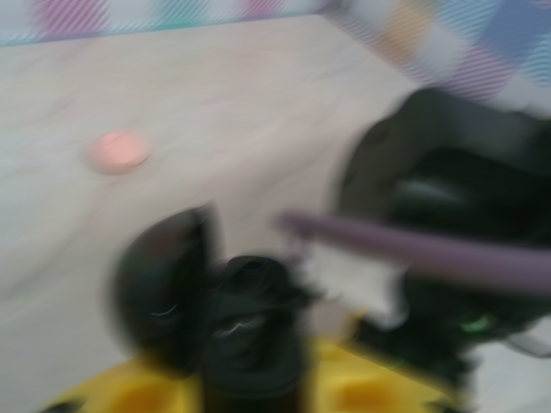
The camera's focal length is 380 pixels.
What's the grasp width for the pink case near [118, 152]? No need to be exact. 0.05 metres
